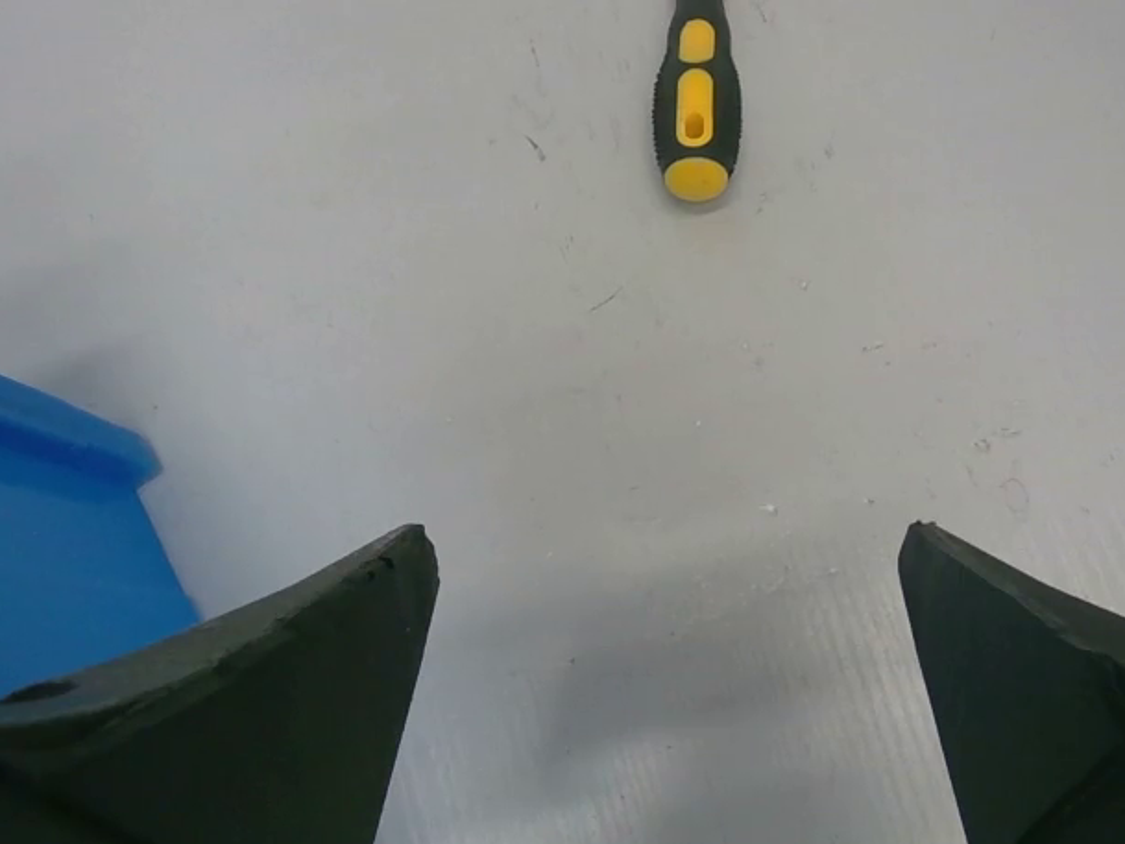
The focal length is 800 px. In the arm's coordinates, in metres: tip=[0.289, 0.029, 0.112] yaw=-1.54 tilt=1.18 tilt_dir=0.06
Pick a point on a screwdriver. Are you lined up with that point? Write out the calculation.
Screwdriver: at (695, 84)
Spot straight below the gripper: (700, 605)
Gap right in the image ≈ 0.002 m
Gap up in the image ≈ 0.164 m
Image right, in the arm's axes = (cos(yaw), sin(yaw)) = (cos(-1.54), sin(-1.54)) = (0.031, -1.000)
Image up, in the arm's axes = (-sin(yaw), cos(yaw)) = (1.000, 0.031)
Move = gap right × image right + gap up × image up = 0.002 × (0.031, -1.000) + 0.164 × (1.000, 0.031) = (0.164, 0.003) m
Target = tip + move = (0.289, 0.029) + (0.164, 0.003) = (0.453, 0.032) m
Length of the move = √(0.164² + 0.003²) = 0.164 m
Lined up (within 0.02 m)? 0.164 ≥ 0.02, so no
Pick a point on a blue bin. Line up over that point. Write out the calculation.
Blue bin: at (37, 590)
Spot straight below the gripper: (700, 605)
Gap right in the image ≈ -0.156 m
Gap up in the image ≈ -0.002 m
Image right, in the arm's axes = (cos(yaw), sin(yaw)) = (cos(-1.54), sin(-1.54)) = (0.031, -1.000)
Image up, in the arm's axes = (-sin(yaw), cos(yaw)) = (1.000, 0.031)
Move = gap right × image right + gap up × image up = -0.156 × (0.031, -1.000) + (-0.002) × (1.000, 0.031) = (-0.007, 0.156) m
Target = tip + move = (0.289, 0.029) + (-0.007, 0.156) = (0.282, 0.185) m
Length of the move = √((-0.007)² + 0.156²) = 0.156 m
Lined up already (within 0.02 m)? 0.156 ≥ 0.02, so no
